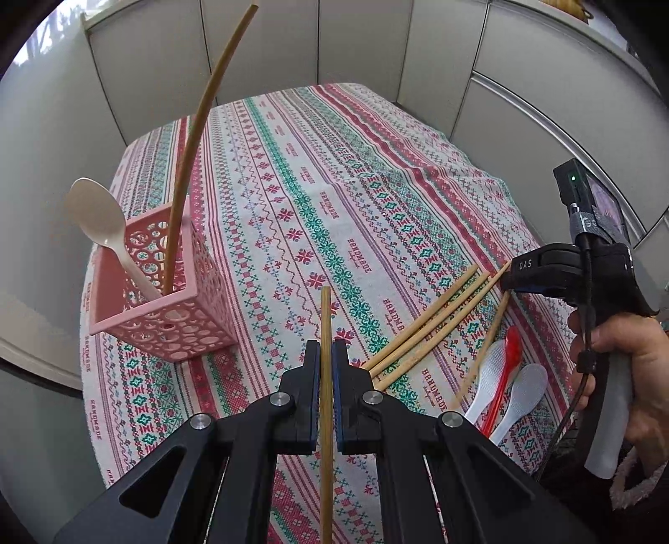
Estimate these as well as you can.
**What's the depth of the point at <282, 283> in this frame?
1) 23.1 cm 2) 7.0 cm 3) 10.4 cm 4) 15.5 cm**
1

**What's the depth of the point at <412, 258> in this frame?
1) 47.3 cm 2) 25.0 cm**
2

**What's the depth of the point at <180, 409> in this frame?
1) 16.9 cm 2) 8.6 cm**
1

